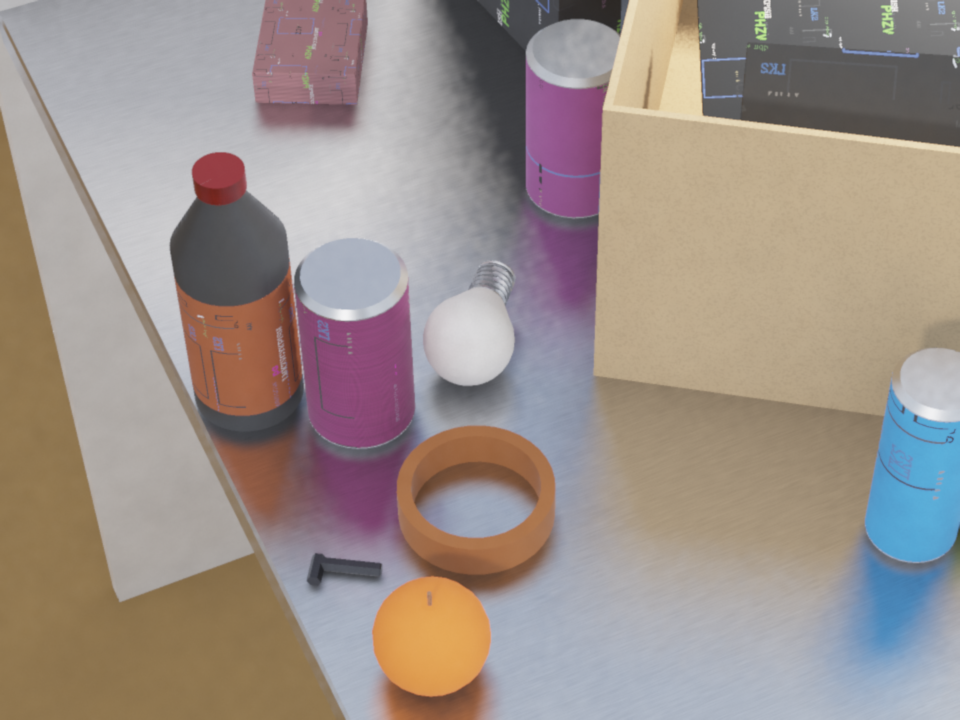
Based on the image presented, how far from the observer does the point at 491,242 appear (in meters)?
1.452

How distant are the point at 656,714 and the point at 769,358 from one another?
0.244 m

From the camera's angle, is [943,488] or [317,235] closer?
[943,488]

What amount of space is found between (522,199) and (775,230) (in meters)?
0.270

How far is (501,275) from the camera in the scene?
1.379m

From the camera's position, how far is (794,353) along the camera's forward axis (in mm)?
1321

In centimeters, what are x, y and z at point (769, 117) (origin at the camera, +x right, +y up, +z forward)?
(16.5, 13.8, 125.5)

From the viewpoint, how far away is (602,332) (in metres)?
1.342

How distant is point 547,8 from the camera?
4.988 feet

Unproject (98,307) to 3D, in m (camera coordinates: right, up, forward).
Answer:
(-0.325, 0.045, 1.873)

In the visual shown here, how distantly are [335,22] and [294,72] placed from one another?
0.060 meters

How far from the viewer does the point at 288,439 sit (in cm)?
134.1

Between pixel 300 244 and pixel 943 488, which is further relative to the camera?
pixel 300 244

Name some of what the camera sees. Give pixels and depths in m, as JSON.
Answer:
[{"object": "box", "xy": [310, 52], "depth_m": 1.541}, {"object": "bottle", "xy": [236, 301], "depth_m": 1.261}]

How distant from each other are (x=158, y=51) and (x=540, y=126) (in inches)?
13.00

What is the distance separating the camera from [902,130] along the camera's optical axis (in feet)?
4.072

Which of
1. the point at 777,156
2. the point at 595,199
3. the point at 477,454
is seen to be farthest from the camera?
the point at 595,199

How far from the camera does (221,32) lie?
1601 mm
